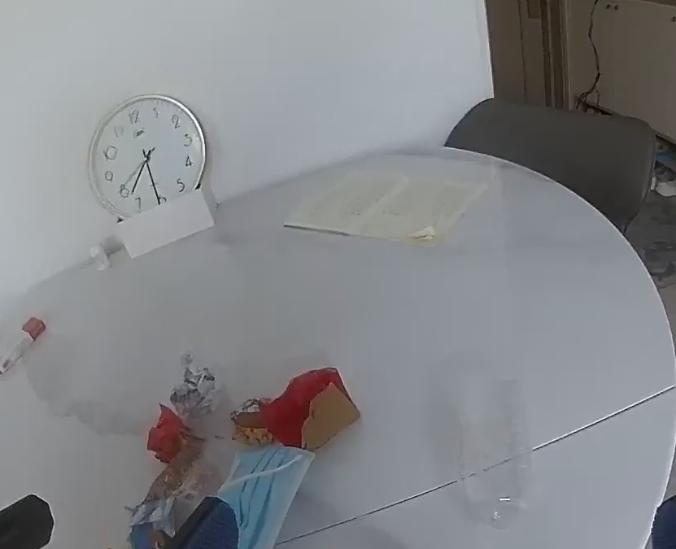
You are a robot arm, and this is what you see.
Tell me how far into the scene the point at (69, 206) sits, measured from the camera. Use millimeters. 981 mm
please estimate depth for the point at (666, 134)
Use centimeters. 189 cm
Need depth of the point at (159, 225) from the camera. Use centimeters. 96 cm
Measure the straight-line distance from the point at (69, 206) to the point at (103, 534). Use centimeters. 75 cm
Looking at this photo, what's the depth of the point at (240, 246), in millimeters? 880 mm
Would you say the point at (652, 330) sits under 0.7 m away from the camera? Yes
